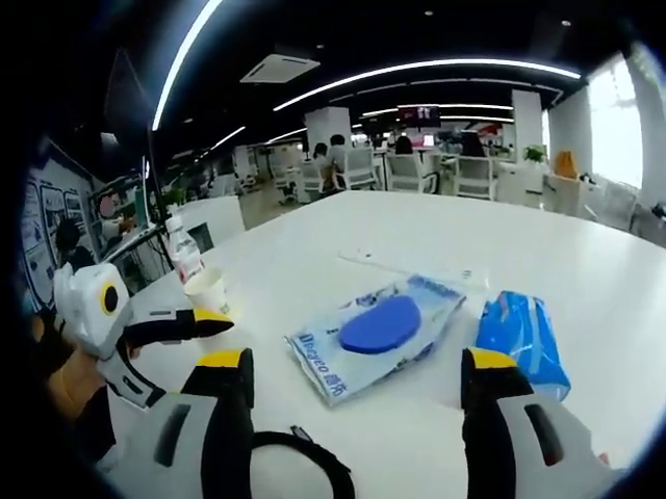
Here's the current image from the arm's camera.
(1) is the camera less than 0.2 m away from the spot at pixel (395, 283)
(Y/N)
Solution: N
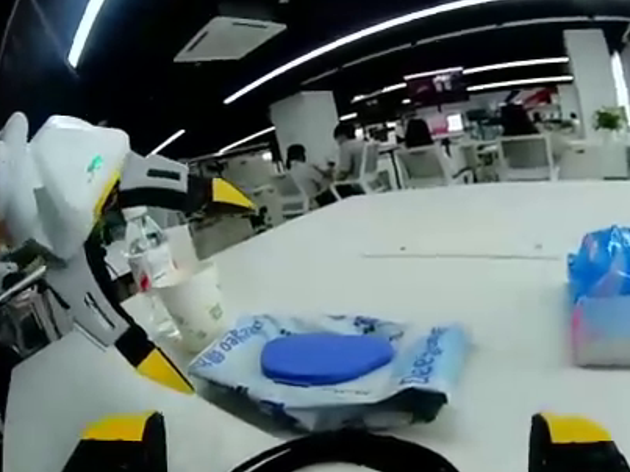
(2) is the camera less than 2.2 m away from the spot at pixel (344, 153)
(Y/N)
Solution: N
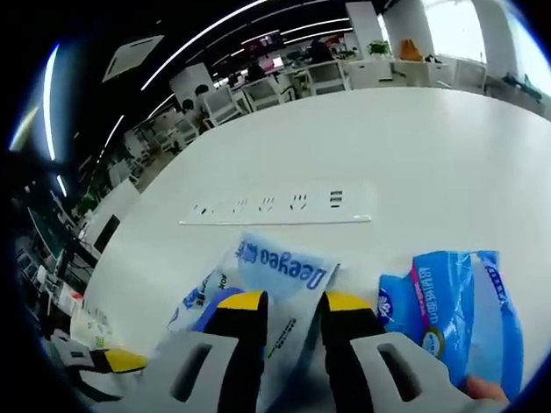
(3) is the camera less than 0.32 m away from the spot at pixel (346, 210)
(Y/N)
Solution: Y
